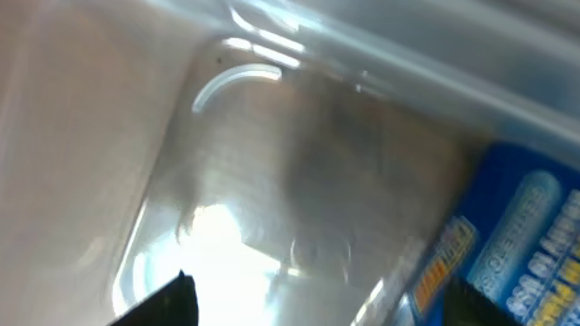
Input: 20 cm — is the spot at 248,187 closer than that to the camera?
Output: Yes
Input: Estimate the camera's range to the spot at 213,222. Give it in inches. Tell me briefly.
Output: Relative to the camera, the spot at 213,222 sits at a depth of 5.6 in.
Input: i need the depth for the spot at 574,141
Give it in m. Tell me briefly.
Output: The estimated depth of the spot at 574,141 from the camera is 0.125 m.
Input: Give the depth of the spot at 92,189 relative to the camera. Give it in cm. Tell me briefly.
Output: From the lens, the spot at 92,189 is about 14.6 cm away.
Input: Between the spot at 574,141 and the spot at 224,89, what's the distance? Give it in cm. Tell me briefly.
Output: The estimated distance from the spot at 224,89 to the spot at 574,141 is 11.4 cm.
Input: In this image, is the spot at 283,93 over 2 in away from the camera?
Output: Yes
